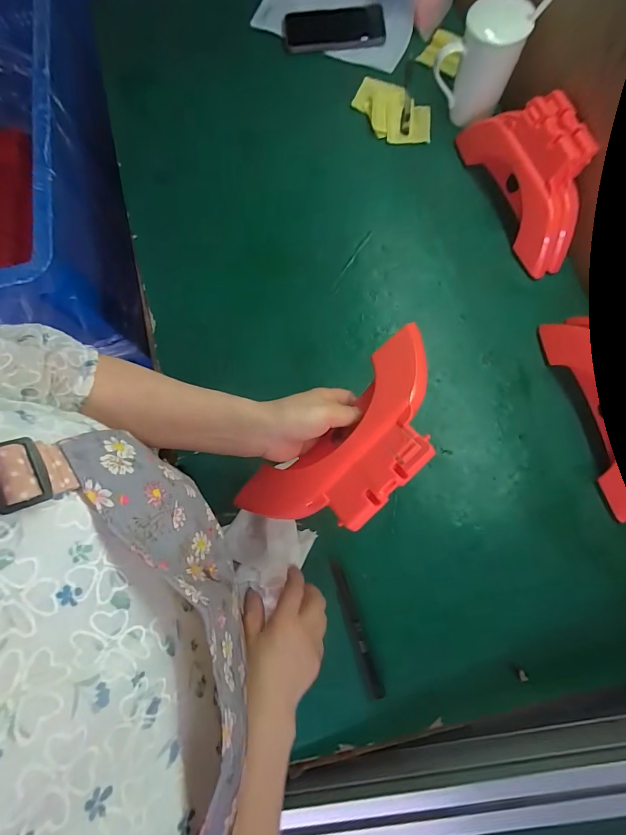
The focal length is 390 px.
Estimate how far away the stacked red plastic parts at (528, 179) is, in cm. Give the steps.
Opposite edges: (476, 122), (559, 271)
True size ≈ 21.6 cm
Size in the image = √((559 - 476)² + (271 - 122)²) = 171 px
Distance = focal length · true size / size in the image = 390 · 21.6 / 171 = 49.3 cm
